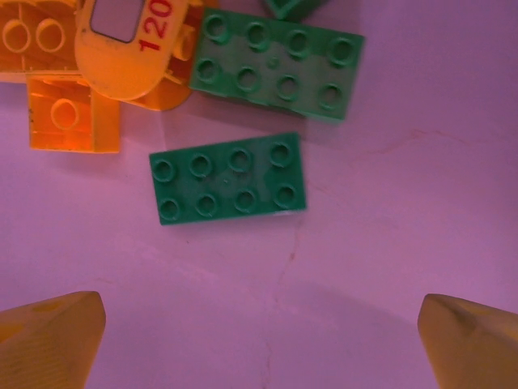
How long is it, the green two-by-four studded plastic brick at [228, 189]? 6.2 cm
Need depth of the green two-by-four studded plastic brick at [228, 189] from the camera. 12.8 cm
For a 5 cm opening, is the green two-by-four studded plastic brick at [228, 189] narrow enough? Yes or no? yes
